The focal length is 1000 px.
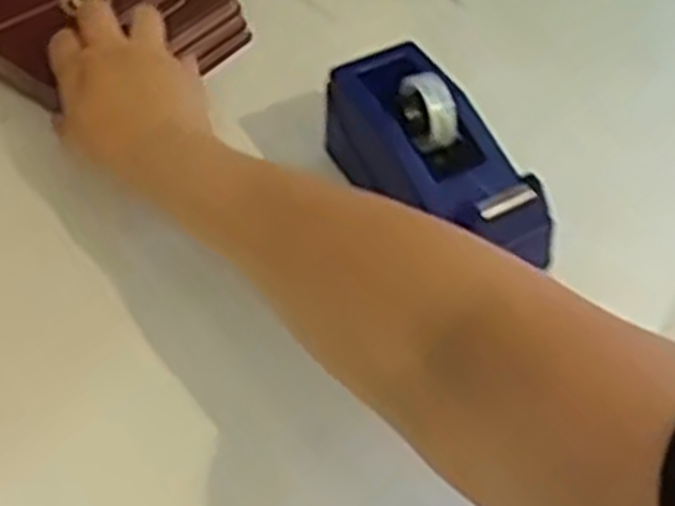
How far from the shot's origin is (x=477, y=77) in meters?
0.700

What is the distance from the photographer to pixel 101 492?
48.1 cm

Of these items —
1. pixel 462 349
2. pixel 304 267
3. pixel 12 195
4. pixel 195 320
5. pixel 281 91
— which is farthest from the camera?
pixel 281 91

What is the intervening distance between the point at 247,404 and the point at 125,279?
108mm

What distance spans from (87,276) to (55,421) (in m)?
0.085

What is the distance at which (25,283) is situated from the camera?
56.4 cm

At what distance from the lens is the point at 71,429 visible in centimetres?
50.5

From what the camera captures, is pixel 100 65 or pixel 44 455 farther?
pixel 100 65

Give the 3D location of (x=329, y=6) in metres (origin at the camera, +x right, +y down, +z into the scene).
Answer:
(-0.006, -0.184, 0.735)

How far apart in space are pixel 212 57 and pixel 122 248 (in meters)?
0.169

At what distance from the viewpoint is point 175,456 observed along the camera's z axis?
48.7 cm

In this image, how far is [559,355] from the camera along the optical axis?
1.125 feet

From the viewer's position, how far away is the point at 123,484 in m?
0.483

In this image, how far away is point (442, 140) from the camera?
1.745ft

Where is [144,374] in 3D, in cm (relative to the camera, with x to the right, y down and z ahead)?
(-9.5, 6.0, 51.8)

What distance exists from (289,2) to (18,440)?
0.365 metres

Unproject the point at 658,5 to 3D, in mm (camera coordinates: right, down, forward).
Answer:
(239, -185, 712)

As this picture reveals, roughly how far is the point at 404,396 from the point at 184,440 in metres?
0.144

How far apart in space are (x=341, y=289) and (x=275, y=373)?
10.8 centimetres

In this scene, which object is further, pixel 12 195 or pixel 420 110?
pixel 12 195

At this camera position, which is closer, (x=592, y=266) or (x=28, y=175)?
(x=28, y=175)

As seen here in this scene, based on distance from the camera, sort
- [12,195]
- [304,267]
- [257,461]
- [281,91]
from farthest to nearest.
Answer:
1. [281,91]
2. [12,195]
3. [257,461]
4. [304,267]

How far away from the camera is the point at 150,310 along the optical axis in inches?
21.21
